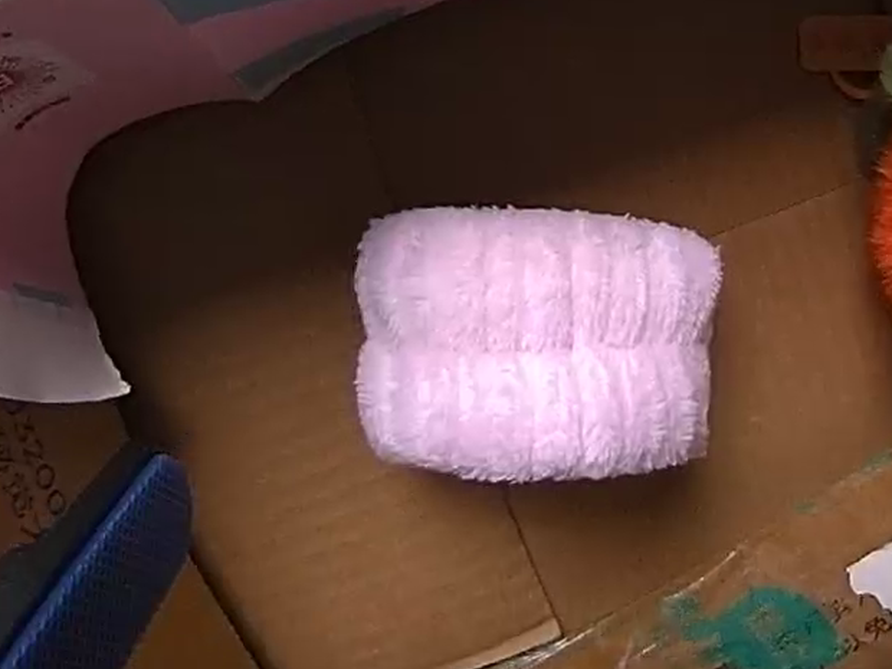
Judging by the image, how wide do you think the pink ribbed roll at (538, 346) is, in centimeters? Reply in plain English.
The pink ribbed roll at (538, 346) measures 6.7 cm across.
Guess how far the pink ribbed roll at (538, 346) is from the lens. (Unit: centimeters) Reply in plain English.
The z-distance from the camera to the pink ribbed roll at (538, 346) is 15.6 cm.
